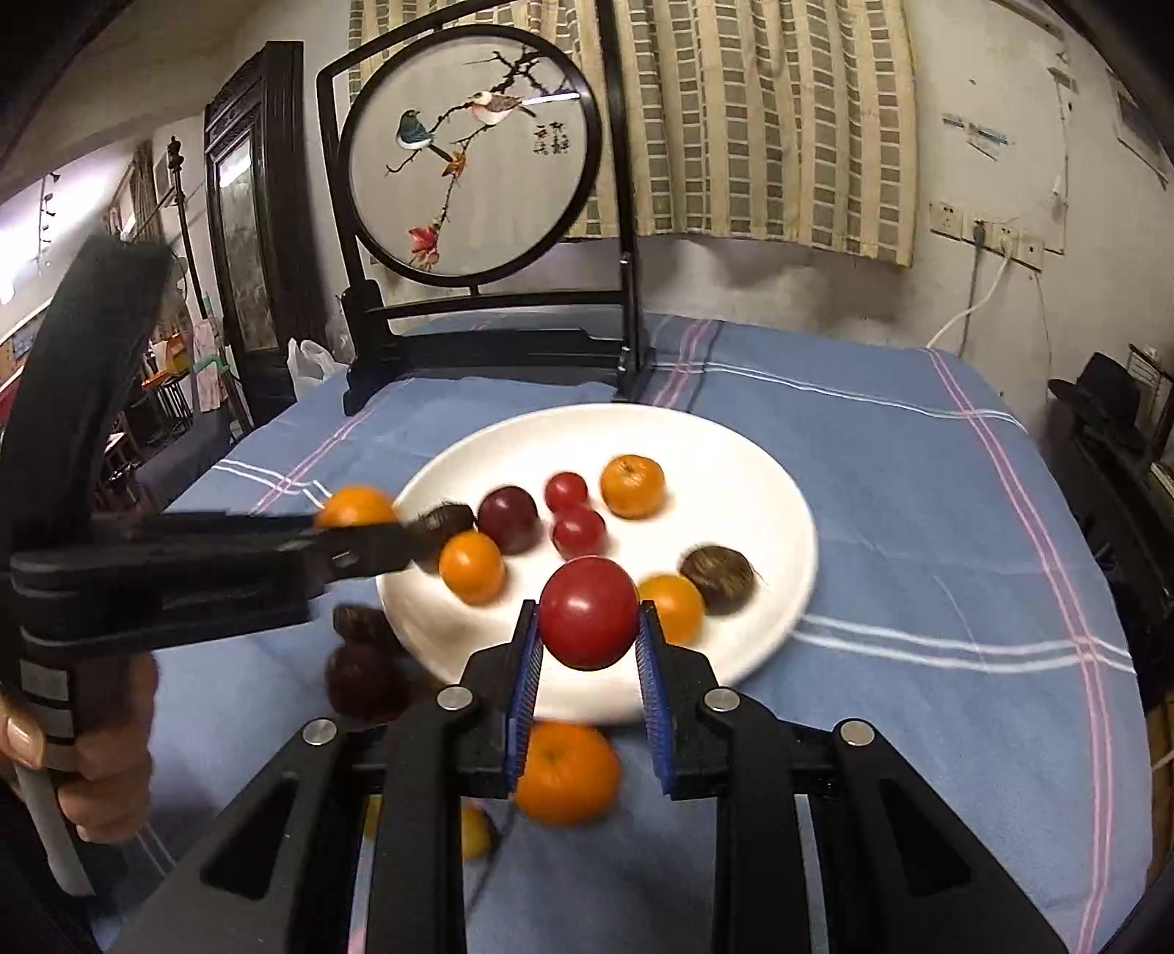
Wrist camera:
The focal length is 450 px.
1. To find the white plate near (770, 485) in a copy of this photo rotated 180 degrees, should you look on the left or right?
left
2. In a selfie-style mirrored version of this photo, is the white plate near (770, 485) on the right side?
no
